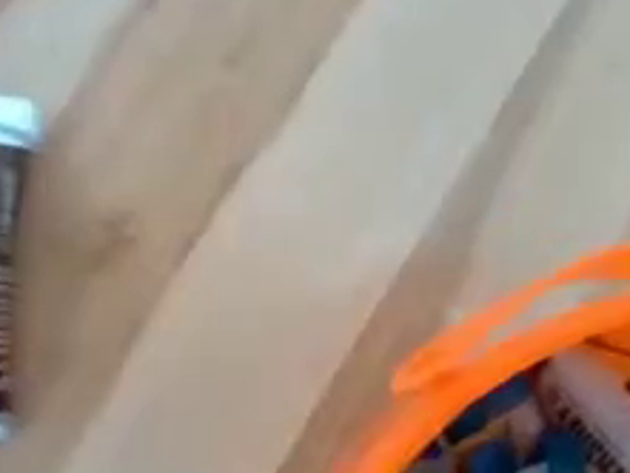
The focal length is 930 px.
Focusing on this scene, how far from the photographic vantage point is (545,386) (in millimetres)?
211

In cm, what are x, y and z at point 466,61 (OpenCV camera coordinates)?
(3.9, -4.5, 24.0)

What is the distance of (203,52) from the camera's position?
9.22 inches

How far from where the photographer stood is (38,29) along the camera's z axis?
0.759ft

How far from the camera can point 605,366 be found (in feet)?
0.690

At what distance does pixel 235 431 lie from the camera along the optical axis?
233 millimetres

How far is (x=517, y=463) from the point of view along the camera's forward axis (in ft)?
0.664

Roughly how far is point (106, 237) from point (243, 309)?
0.116 ft

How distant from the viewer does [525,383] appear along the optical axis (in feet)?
0.701

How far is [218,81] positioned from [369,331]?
0.071 meters

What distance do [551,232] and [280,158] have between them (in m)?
0.072

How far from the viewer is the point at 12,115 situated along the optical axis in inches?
8.77

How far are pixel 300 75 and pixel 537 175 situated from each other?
0.065m

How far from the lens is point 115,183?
9.12 inches

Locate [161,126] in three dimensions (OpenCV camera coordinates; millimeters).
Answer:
(-35, -25, 233)

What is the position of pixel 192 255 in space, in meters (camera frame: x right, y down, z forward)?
(-0.028, 0.005, 0.233)

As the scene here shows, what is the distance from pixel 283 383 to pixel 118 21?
0.093m
